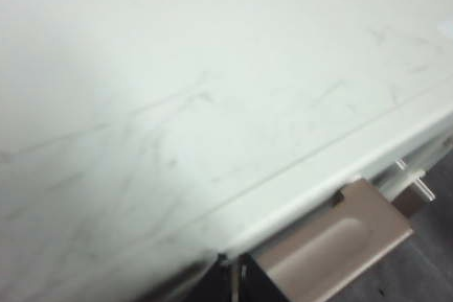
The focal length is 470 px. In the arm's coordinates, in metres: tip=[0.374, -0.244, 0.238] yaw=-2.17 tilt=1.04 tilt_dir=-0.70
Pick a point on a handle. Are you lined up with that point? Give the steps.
Handle: at (338, 258)
Where the gripper would land if it went straight down: (235, 251)
Offset right in the image ≈ 0.035 m
Offset up in the image ≈ 0.007 m
Image right, in the arm's axes = (cos(yaw), sin(yaw)) = (cos(-2.17), sin(-2.17)) = (-0.564, -0.826)
Image up, in the arm's axes = (-sin(yaw), cos(yaw)) = (0.826, -0.564)
Move = offset right * image right + offset up * image up = 0.035 * (-0.564, -0.826) + 0.007 * (0.826, -0.564) = (-0.014, -0.033) m
Goal = tip + move = (0.374, -0.244) + (-0.014, -0.033) = (0.360, -0.277) m
Length of the move = sqrt((-0.014)^2 + (-0.033)^2) = 0.036 m
Lined up (within 0.02 m)? 0.036 >= 0.02, so no
